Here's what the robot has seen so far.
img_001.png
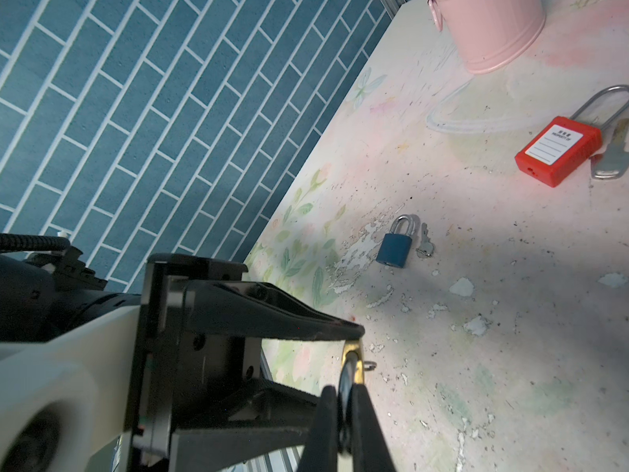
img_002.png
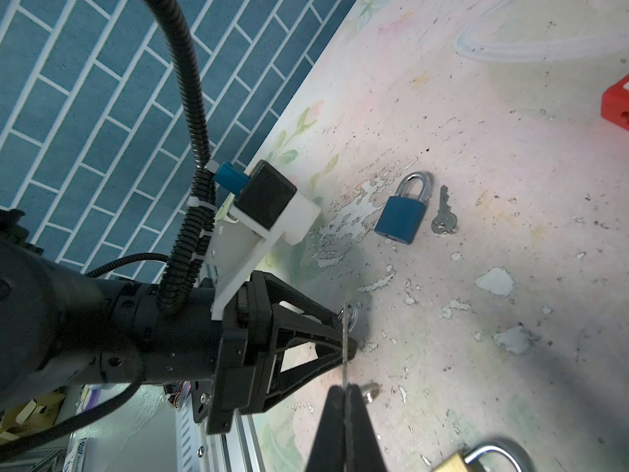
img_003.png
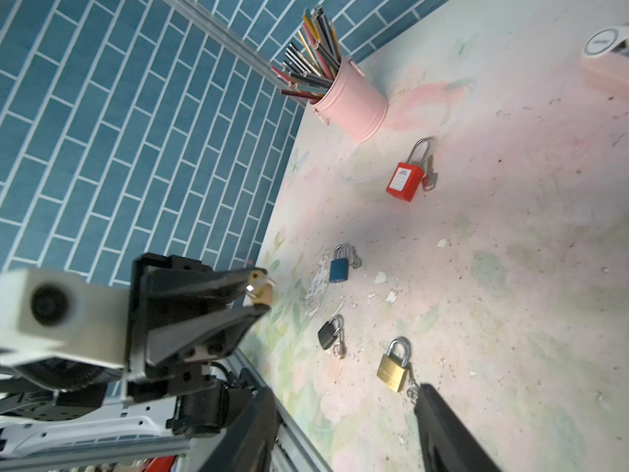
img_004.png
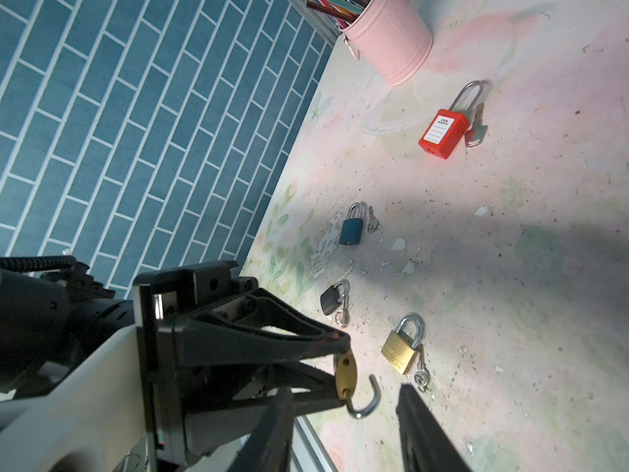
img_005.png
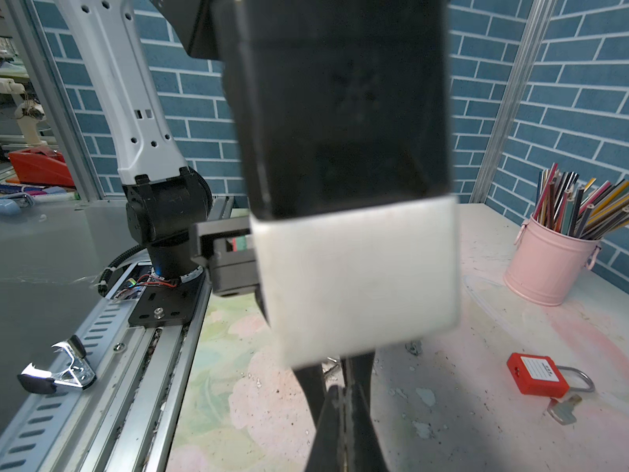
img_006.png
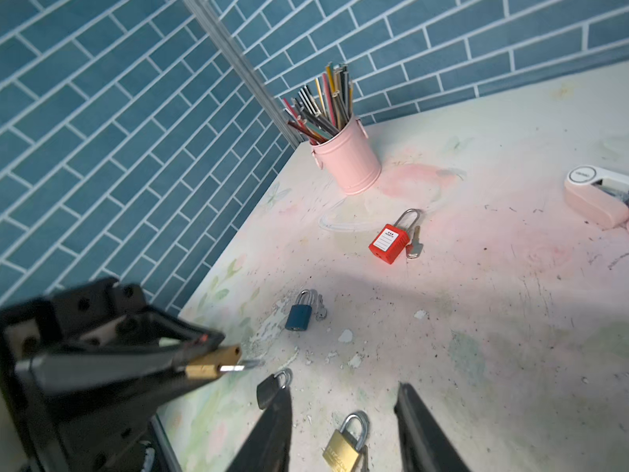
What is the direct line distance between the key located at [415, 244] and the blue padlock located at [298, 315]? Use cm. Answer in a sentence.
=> The segment joining the key located at [415, 244] and the blue padlock located at [298, 315] has a length of 19.7 cm.
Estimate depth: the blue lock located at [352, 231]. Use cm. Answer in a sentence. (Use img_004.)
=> The photo places the blue lock located at [352, 231] at a depth of 38.9 cm.
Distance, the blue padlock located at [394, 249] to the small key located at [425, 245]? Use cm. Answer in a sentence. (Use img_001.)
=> Measured in 3D, the distance from the blue padlock located at [394, 249] to the small key located at [425, 245] is 3.6 cm.
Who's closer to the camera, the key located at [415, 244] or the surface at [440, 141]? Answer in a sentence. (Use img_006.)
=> When the key located at [415, 244] and the surface at [440, 141] are compared by distance to the camera, the closer is the key located at [415, 244].
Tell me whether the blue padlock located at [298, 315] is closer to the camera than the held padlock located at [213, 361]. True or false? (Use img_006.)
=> false
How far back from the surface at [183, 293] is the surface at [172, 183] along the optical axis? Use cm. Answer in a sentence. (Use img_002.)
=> Behind the surface at [183, 293], at a greater camera distance, sits the surface at [172, 183], by 42.1 cm.
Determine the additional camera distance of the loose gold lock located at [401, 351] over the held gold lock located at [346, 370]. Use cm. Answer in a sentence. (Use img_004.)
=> The distance from the camera to the loose gold lock located at [401, 351] minus the distance to the held gold lock located at [346, 370] comes out to 13.5 cm.
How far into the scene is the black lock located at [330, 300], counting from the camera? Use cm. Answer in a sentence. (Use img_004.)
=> In camera coordinates, the black lock located at [330, 300] has a depth of 37.7 cm.
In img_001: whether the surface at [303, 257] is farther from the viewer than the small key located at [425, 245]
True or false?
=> true
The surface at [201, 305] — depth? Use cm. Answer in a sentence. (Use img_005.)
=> Relative to the camera, the surface at [201, 305] sits at a depth of 38.7 cm.
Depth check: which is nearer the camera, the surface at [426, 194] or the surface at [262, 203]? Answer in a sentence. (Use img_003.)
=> Of the surface at [426, 194] and the surface at [262, 203], the one in front from the camera's view is the surface at [426, 194].
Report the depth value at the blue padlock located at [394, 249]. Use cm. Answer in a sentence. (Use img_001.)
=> The camera sees the blue padlock located at [394, 249] at a depth of 30.3 cm.
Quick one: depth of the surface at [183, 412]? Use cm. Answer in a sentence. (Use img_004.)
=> Seen from the camera, the surface at [183, 412] lies at a depth of 13.2 cm.
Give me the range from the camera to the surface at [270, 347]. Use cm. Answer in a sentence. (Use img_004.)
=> The range from the camera to the surface at [270, 347] is 13.0 cm.
